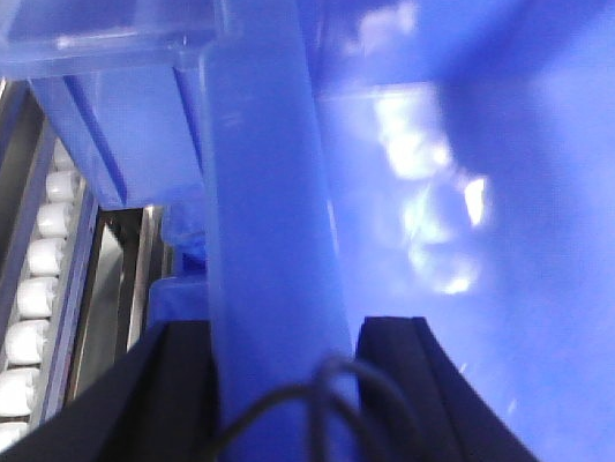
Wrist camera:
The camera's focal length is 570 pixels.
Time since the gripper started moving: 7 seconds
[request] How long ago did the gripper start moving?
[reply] The gripper started moving 7 seconds ago.
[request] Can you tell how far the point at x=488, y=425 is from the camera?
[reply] 8.3 centimetres.
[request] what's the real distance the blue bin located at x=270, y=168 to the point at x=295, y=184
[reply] 0.7 centimetres.
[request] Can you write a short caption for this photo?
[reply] A dark gripper reaches toward blue plastic beside a row of white rollers.
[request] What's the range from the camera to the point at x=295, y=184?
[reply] 13.3 centimetres.
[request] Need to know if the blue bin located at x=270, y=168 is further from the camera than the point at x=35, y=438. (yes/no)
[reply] Yes.
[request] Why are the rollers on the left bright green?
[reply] They're white, not green.
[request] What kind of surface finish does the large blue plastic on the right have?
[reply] Smooth and shiny
